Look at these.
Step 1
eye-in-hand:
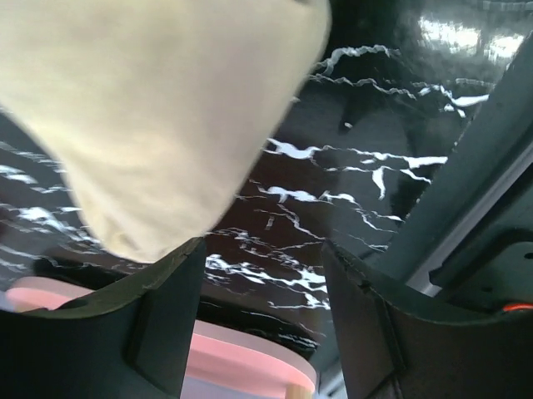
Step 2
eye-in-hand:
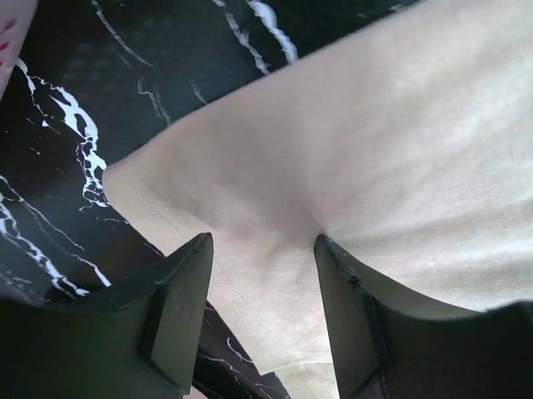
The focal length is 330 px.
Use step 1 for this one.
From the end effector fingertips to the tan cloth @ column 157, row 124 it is 0.09 meters.
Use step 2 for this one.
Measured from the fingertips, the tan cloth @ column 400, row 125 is 0.08 meters away.
